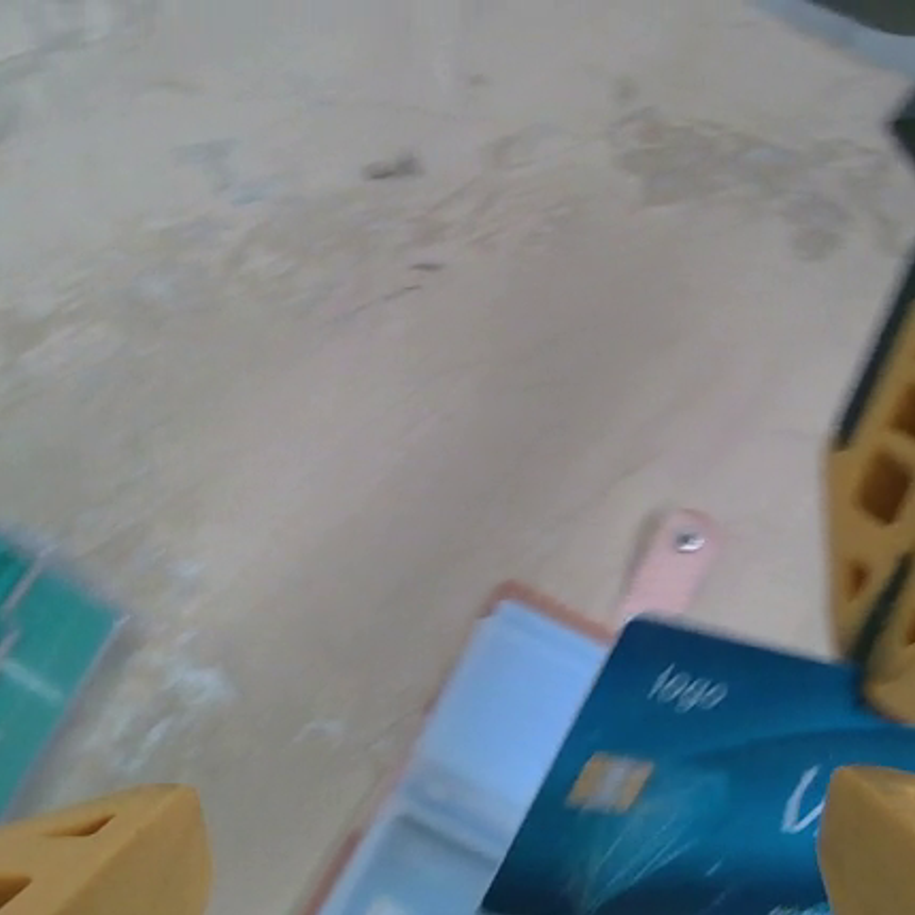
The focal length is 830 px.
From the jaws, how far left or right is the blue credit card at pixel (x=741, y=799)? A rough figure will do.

right 4cm

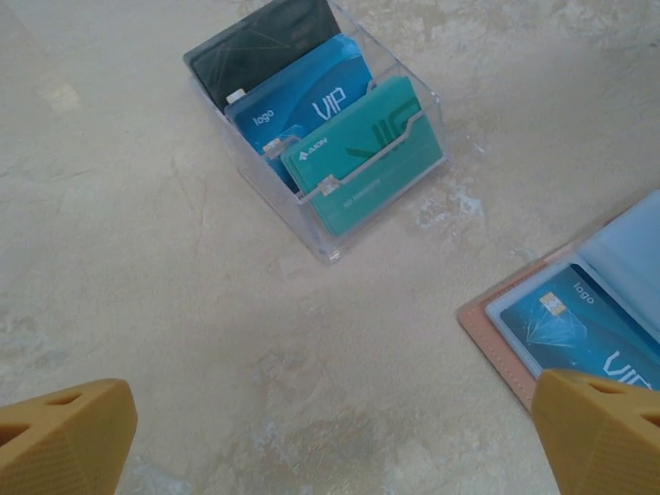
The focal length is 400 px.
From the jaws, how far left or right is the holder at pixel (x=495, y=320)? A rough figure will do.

right 9cm

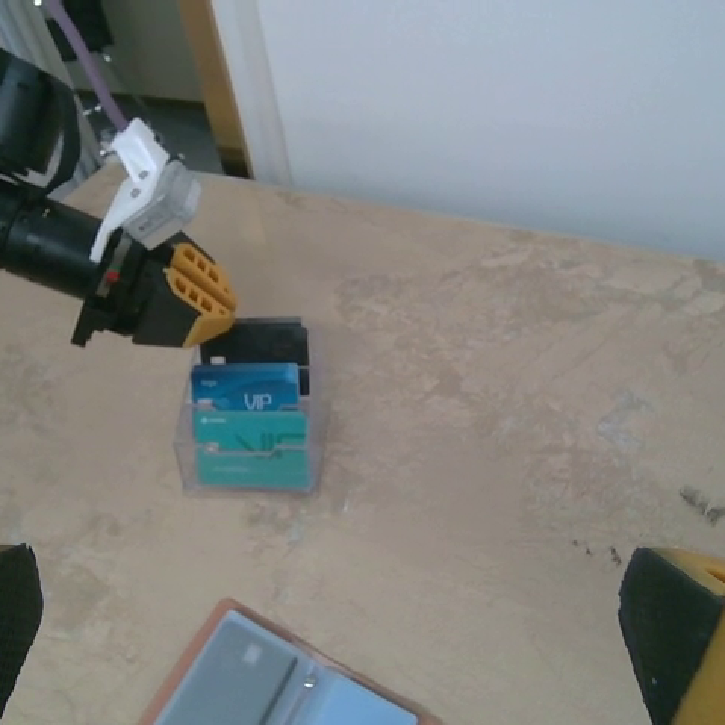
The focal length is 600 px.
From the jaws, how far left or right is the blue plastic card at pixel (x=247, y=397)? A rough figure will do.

left 6cm

